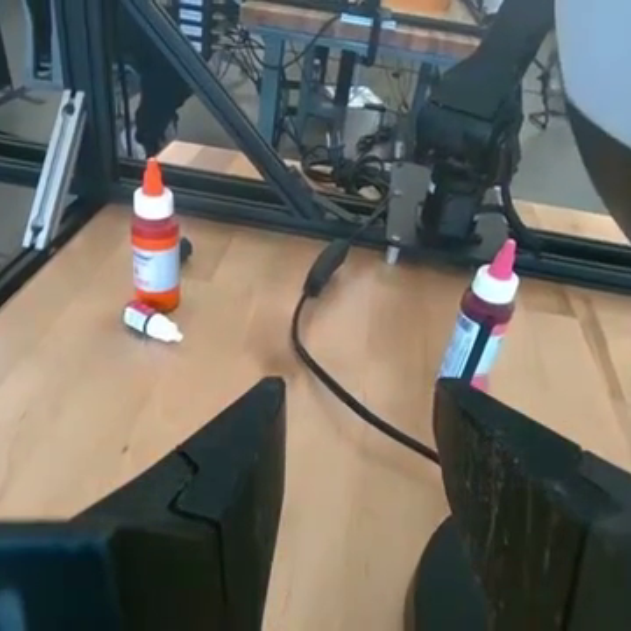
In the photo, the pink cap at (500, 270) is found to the right of the gripper.
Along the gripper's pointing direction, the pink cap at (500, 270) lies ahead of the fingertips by 252 mm.
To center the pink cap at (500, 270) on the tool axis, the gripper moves 106 mm to the right and 46 mm down.
